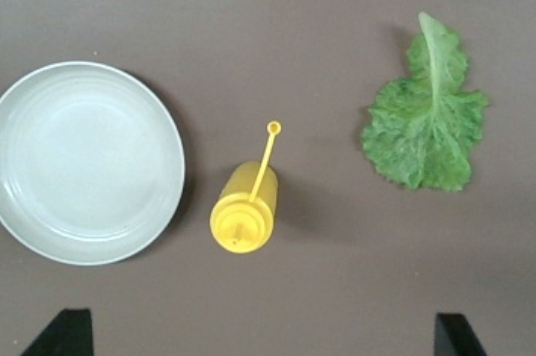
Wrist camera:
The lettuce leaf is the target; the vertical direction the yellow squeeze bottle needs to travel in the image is up.
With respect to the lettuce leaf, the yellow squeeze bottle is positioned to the left in the frame.
